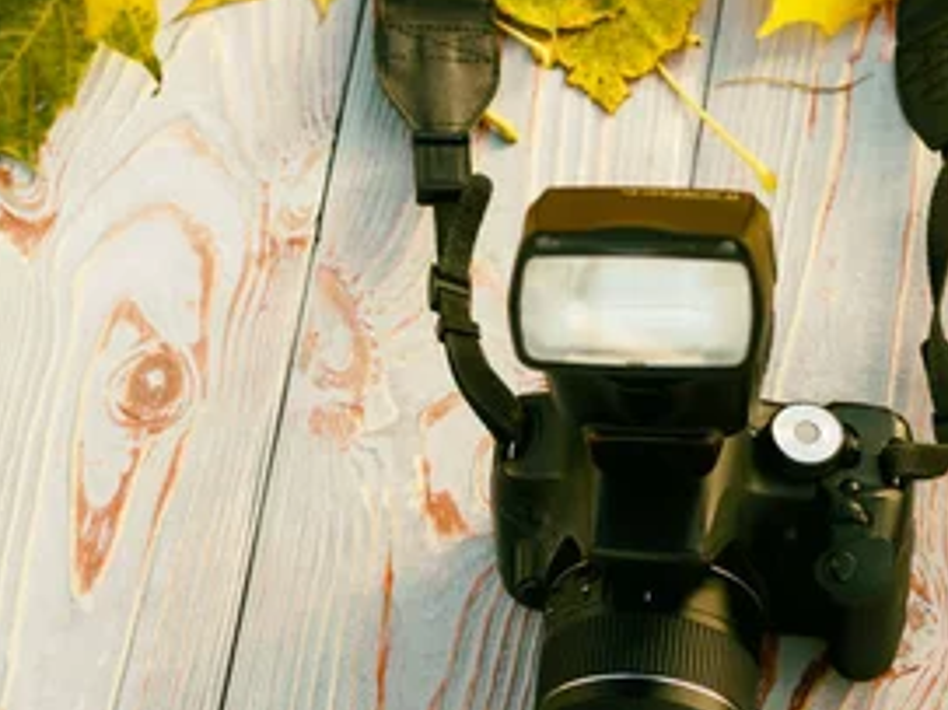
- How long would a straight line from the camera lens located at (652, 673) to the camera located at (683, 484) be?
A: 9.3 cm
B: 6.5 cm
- B
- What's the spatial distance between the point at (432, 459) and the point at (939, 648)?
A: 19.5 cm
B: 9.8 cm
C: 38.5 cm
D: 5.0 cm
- A
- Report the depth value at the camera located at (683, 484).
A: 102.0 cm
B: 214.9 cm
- A
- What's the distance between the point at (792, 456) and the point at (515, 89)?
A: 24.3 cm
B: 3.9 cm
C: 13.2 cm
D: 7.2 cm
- A
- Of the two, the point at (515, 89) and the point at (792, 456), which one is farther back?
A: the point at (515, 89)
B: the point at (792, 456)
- A
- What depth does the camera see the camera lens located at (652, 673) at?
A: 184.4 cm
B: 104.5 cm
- B
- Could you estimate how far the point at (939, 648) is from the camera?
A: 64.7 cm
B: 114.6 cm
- B
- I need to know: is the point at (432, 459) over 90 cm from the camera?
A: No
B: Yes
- B
